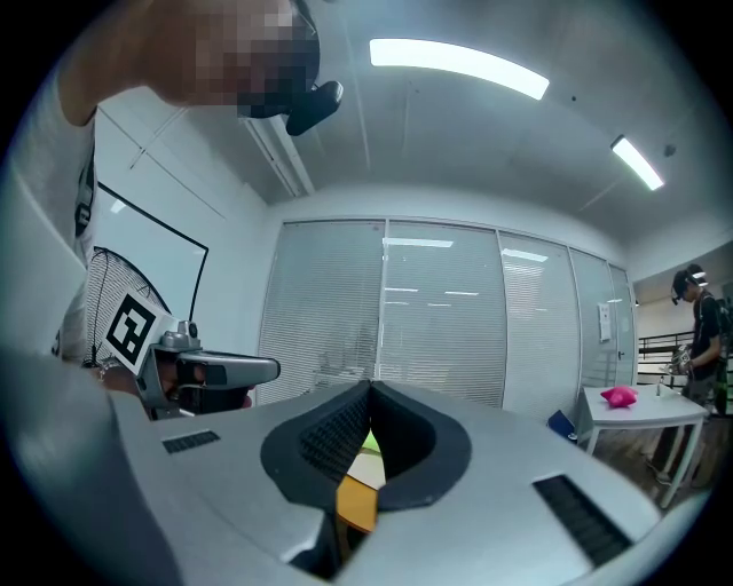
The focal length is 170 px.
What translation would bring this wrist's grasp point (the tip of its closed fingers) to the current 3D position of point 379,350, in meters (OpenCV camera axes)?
(0.111, 0.451, 1.327)

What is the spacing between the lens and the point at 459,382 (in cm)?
128.2

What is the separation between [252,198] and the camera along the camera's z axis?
169.9 centimetres

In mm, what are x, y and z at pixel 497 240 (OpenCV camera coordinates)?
(1378, -542, 1544)

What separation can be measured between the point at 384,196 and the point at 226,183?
1.726 m

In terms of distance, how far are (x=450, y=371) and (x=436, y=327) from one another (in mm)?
396

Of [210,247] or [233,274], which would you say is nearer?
[210,247]

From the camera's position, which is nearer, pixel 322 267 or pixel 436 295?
pixel 436 295

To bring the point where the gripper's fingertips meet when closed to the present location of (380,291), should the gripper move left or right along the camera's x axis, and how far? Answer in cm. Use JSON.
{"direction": "right", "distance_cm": 12.6}

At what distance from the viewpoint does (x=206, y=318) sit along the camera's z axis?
1.290 metres

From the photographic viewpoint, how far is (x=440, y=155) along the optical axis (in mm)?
1878

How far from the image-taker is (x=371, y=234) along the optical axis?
1.685 meters

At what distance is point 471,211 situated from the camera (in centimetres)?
163.8

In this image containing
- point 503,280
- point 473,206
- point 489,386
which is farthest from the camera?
point 473,206

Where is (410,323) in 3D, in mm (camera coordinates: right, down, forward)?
(372, 271, 1456)

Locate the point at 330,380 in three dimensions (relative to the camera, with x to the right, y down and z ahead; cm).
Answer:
(-33.0, 79.0, 142.6)

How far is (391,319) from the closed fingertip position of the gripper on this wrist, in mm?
1402

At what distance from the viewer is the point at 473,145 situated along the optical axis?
1734mm

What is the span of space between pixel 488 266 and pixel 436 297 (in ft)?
2.124

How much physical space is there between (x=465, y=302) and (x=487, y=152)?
2.263 m

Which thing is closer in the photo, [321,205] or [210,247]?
[210,247]

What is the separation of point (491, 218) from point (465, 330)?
1.290 m

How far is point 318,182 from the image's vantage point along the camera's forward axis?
1.938 m

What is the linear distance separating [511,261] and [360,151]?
2299mm

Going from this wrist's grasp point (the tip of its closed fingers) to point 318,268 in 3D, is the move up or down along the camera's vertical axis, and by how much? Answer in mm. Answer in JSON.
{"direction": "up", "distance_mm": 287}

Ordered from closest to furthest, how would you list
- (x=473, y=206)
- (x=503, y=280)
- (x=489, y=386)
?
(x=489, y=386)
(x=503, y=280)
(x=473, y=206)

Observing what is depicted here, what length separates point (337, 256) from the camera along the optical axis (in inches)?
65.75
